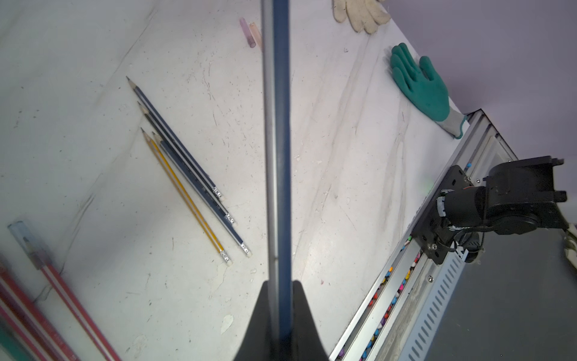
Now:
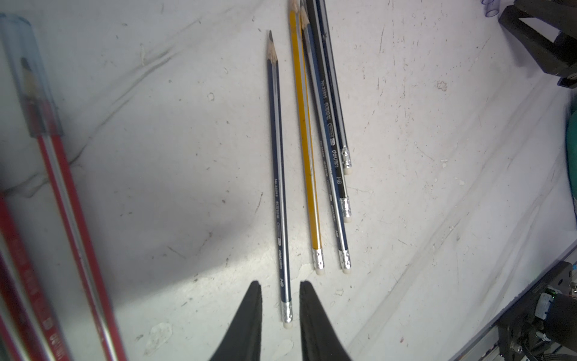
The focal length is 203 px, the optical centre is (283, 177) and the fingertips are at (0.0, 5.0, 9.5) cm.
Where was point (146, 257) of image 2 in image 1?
[116, 303]
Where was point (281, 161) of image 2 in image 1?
[177, 215]
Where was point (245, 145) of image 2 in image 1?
[151, 218]
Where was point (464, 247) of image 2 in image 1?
[345, 199]
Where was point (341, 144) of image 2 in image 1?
[210, 187]
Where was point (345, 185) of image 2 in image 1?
[224, 207]
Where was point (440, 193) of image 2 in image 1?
[304, 177]
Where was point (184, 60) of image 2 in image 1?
[100, 195]
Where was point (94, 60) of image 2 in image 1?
[56, 220]
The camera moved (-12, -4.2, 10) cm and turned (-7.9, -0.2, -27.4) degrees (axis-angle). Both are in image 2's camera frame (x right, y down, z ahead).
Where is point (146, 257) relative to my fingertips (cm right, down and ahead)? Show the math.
Same point in image 1: (116, 303)
Lens distortion: small, but non-square pixels can throw off triangulation
Estimated depth ≈ 11.4 cm
Right of the camera ≈ -7.7 cm
Down from the camera ≈ 4.2 cm
Offset = (right, down, depth) - fingertips = (-7.7, 4.2, 11.4) - (0.0, 5.0, 9.5) = (-7.7, -0.8, 1.9) cm
Between the fingers? no
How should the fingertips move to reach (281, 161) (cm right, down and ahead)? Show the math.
Same point in image 1: (177, 215)
Lens distortion: small
Corrected for the turn = (177, 215) rotated by (7.9, 0.2, 27.4) degrees = (179, 135)
Parallax in x = 179 - 281 = -102 px
Pixels from centre = 179 - 283 = -104 px
Depth = (focal length * move right - pixels from centre * move ahead) / parallax = (203 * (-12) - (-104) * 10) / (-102) = (-2436 - (-1040)) / (-102) = -1396 / (-102) = 13.7 cm
Right of the camera = (x - centre x) * depth / focal length = (281 - 283) * 13.7 / 203 = -0.1 cm
Down from the camera = (y - centre y) * depth / focal length = (161 - 177) * 13.7 / 203 = -1.1 cm
Offset = (right, down, depth) - fingertips = (-0.1, -1.1, 13.7) - (0.0, 5.0, 9.5) = (-0.1, -6.1, 4.2) cm
Between the fingers? no
